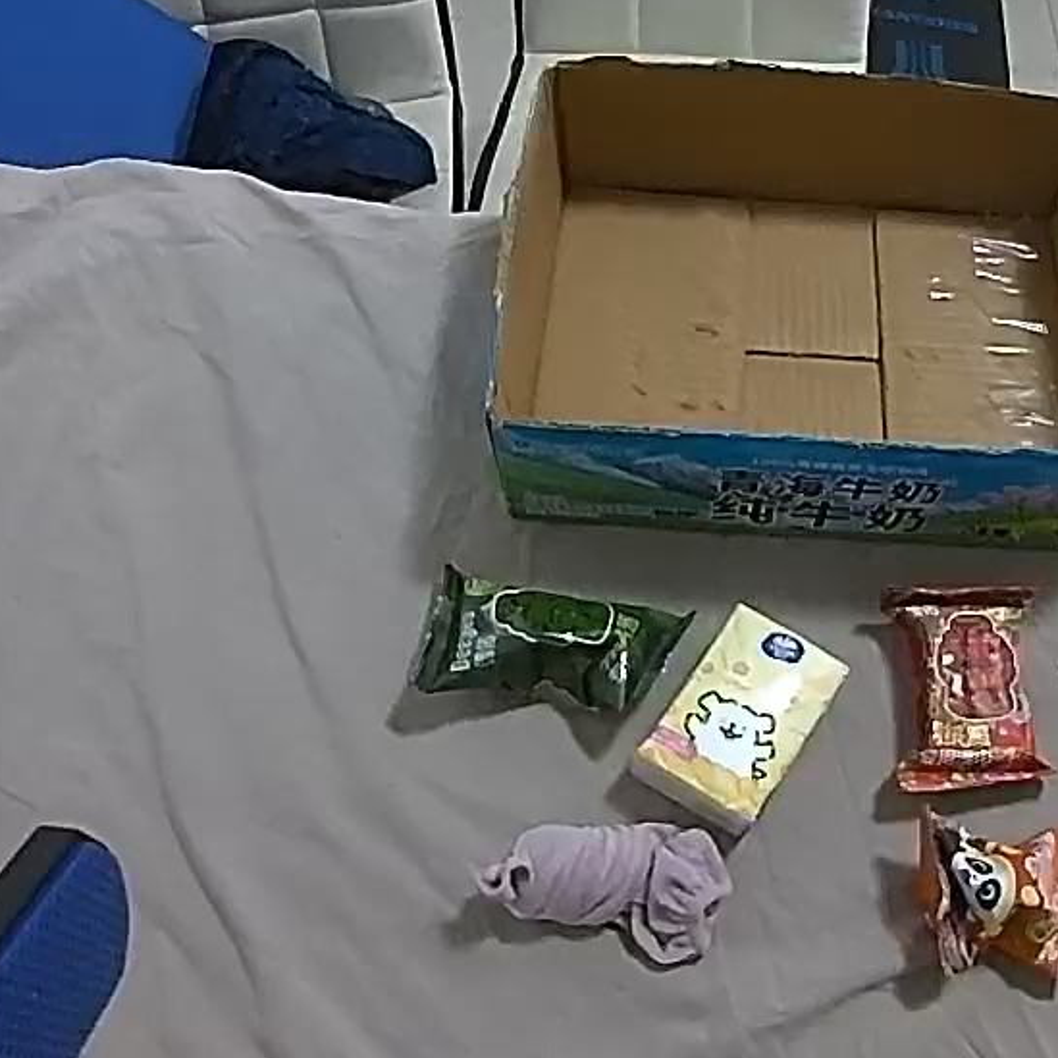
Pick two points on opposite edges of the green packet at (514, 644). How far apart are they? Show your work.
Physical size: about 11.5 cm
Endpoints: (426, 628), (659, 672)
Size in the image = sqrt((659 - 426)^2 + (672 - 628)^2) = 237 px
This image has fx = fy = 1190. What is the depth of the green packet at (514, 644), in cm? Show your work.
Distance = focal length * physical size / size in the image = 1190 * 11.5 / 237 = 57.7 cm
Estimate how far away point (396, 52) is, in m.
1.218
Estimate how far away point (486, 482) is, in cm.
63.7
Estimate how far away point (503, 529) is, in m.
0.622
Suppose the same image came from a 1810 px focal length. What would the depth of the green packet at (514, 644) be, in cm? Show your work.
Distance = focal length * physical size / size in the image = 1810 * 11.5 / 237 = 87.8 cm
